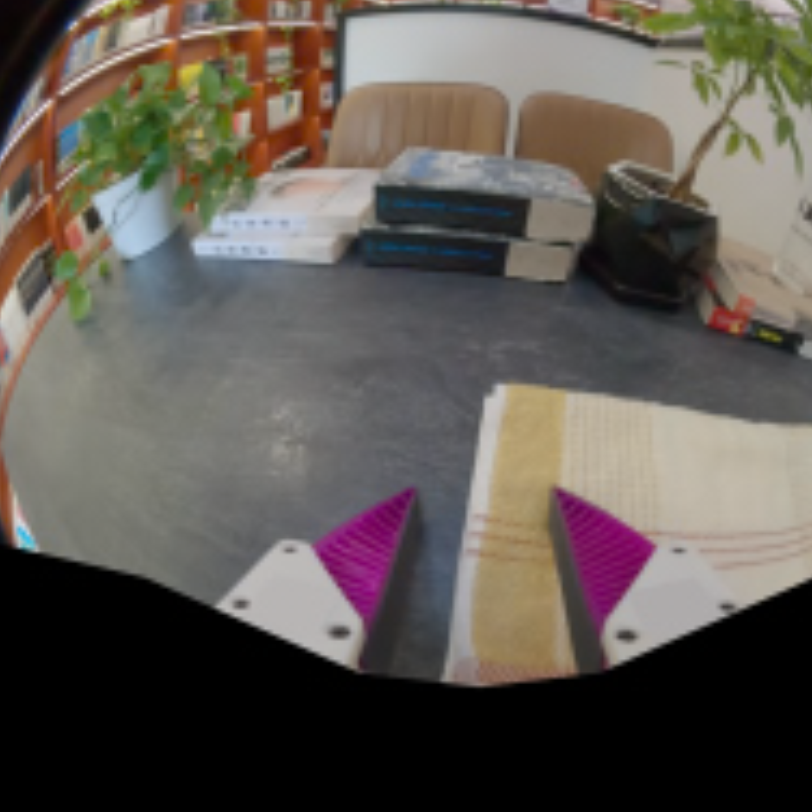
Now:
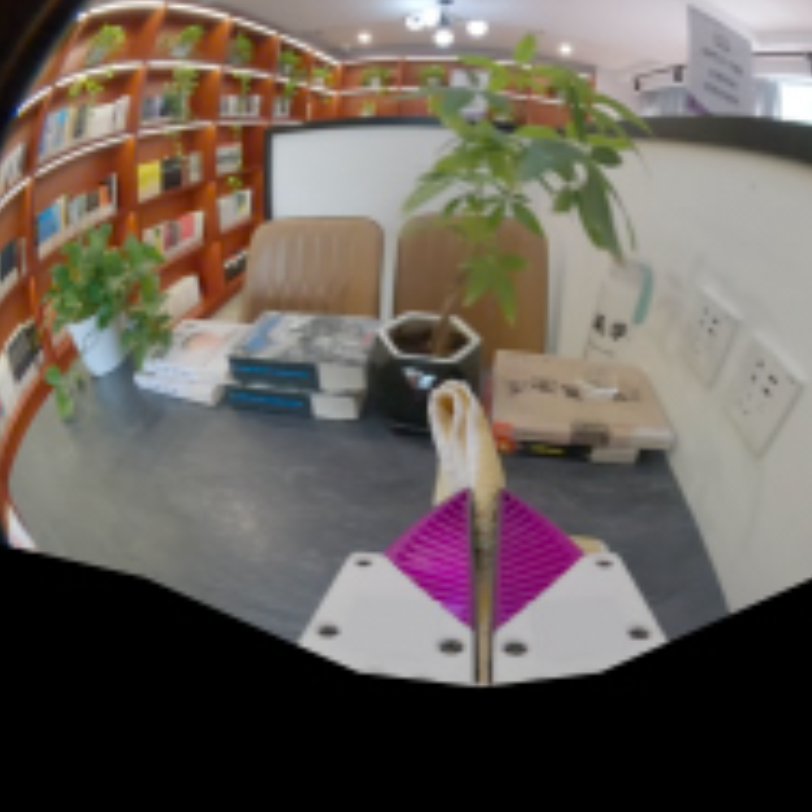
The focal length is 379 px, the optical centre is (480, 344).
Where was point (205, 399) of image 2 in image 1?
[318, 255]
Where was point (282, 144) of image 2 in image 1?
[358, 26]
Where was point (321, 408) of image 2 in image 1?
[517, 263]
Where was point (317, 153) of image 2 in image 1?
[400, 35]
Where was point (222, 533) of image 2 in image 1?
[396, 461]
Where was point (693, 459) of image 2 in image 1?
out of view
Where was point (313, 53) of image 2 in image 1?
out of view
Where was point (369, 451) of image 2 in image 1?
[597, 321]
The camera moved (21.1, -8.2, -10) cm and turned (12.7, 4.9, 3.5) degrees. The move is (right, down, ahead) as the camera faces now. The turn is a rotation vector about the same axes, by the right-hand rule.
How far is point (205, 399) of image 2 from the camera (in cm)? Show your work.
Match in image 1: (318, 255)
Lens distortion: too large to triangulate
Estimated depth ≈ 44.8 cm
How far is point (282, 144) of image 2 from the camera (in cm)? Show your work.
Match in image 1: (358, 26)
Lens distortion: too large to triangulate
Estimated depth ≈ 123.2 cm
